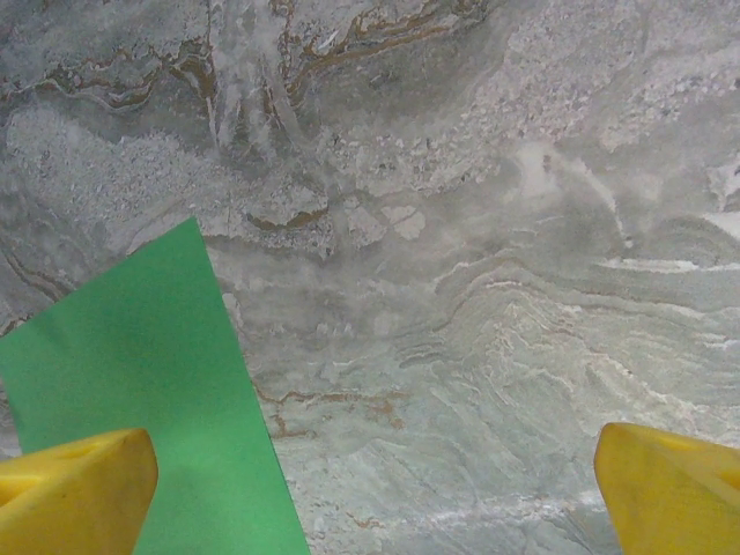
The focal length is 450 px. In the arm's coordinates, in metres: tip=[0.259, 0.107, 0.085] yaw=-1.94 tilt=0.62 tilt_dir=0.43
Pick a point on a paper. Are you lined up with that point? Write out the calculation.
Paper: pixel (137, 349)
Spot straight below the gripper: (468, 373)
Gap right in the image ≈ -0.171 m
Gap up in the image ≈ -0.002 m
Image right, in the arm's axes = (cos(yaw), sin(yaw)) = (cos(-1.94), sin(-1.94)) = (-0.361, -0.933)
Image up, in the arm's axes = (-sin(yaw), cos(yaw)) = (0.933, -0.361)
Move = gap right · image right + gap up · image up = -0.171 · (-0.361, -0.933) + (-0.002) · (0.933, -0.361) = (0.060, 0.160) m
Goal = tip + move = (0.259, 0.107) + (0.060, 0.160) = (0.319, 0.267) m
Length of the move = √(0.060² + 0.160²) = 0.171 m
Lined up (within 0.02 m)? 0.171 ≥ 0.02, so no
